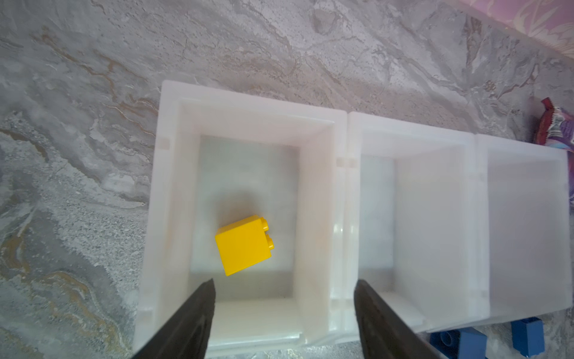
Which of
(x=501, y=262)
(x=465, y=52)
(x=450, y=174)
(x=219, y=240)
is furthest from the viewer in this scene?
(x=465, y=52)

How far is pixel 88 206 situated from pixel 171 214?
0.366 ft

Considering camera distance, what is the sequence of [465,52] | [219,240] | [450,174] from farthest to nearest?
[465,52], [450,174], [219,240]

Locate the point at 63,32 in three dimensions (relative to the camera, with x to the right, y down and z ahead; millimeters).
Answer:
(-191, -116, 173)

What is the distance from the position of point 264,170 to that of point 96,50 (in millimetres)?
179

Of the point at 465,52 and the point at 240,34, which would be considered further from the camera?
the point at 465,52

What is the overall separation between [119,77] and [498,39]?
0.501 m

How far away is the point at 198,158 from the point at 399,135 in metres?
0.175

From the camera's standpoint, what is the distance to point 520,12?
0.314 metres

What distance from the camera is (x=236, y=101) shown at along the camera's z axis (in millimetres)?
126

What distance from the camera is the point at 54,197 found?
6.49 inches

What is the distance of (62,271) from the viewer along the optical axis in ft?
0.535

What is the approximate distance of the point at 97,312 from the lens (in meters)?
0.167

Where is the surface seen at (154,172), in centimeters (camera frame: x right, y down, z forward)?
(-7.4, -0.2, 11.4)

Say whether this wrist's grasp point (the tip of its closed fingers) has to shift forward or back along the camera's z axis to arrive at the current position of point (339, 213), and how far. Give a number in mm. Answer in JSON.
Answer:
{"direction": "forward", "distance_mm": 44}

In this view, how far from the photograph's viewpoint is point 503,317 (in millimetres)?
217

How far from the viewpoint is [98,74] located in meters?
0.178

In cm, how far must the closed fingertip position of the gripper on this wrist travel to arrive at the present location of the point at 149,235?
7.9

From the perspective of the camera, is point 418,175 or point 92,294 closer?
point 92,294

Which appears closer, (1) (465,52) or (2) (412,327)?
(2) (412,327)

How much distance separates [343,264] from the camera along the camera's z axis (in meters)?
0.137

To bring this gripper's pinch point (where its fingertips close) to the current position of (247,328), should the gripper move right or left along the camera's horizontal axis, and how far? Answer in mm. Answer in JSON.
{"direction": "left", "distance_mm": 28}

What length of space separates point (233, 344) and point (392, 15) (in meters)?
0.373

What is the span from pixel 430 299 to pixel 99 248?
0.304 m

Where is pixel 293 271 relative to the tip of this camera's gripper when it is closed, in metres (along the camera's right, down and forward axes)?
(0.010, 0.040, 0.111)

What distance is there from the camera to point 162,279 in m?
0.112

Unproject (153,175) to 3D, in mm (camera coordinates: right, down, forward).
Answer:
(-74, 0, 114)
